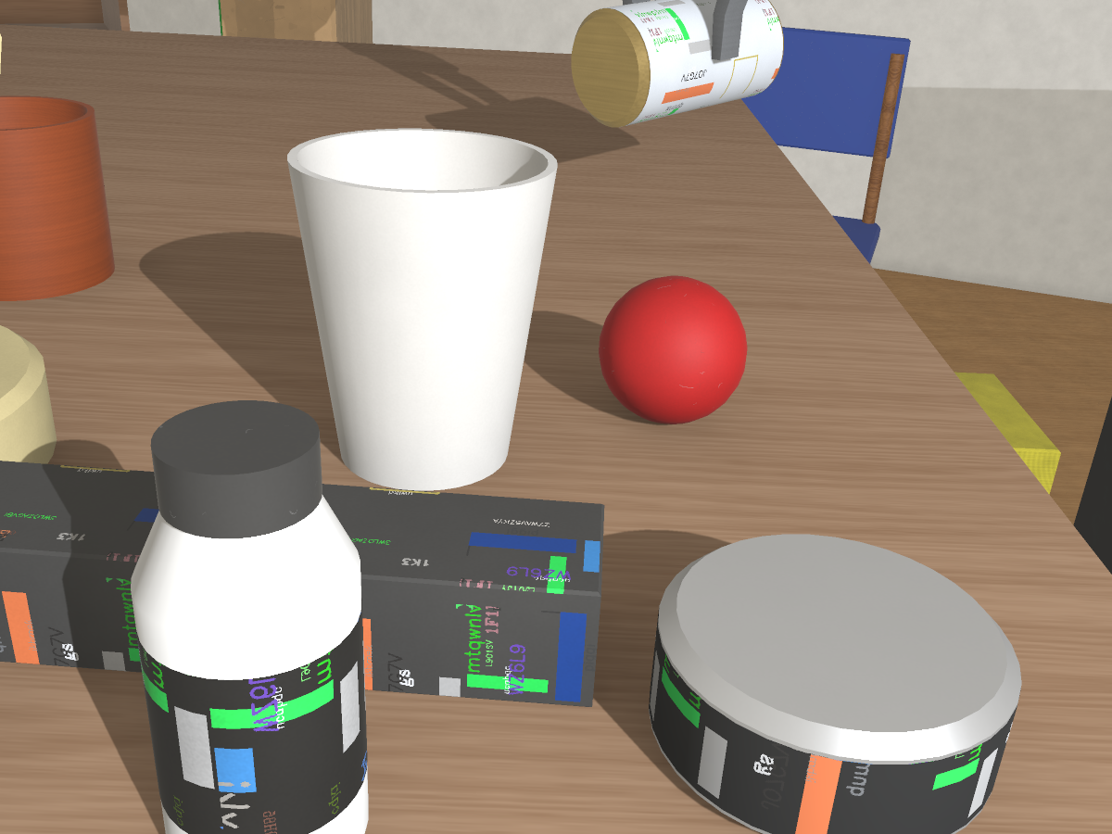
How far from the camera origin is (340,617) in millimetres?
213

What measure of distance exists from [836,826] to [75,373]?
0.347m

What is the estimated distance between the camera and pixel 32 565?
27.7 centimetres

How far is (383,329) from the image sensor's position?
34.8 centimetres

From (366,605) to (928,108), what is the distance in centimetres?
351.4

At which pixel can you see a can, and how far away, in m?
(830,688), 0.244 m

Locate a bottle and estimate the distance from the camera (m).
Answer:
(251, 629), 0.201 m

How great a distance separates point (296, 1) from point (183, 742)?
71.37 inches

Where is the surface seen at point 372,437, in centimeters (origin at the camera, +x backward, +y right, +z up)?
(-37.4, -6.1, -0.7)

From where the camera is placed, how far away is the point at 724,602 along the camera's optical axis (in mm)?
271

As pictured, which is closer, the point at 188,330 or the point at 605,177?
the point at 188,330

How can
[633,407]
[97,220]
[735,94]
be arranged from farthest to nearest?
[735,94], [97,220], [633,407]

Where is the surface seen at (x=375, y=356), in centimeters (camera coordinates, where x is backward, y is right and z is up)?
(-35.5, -5.7, 1.9)

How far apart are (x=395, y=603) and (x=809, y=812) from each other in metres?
0.108

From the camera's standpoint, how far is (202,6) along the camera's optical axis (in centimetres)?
412.1

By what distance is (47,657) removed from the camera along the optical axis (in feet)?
0.949

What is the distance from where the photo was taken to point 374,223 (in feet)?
1.080

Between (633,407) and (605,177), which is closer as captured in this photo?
(633,407)

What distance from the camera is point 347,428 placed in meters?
0.381
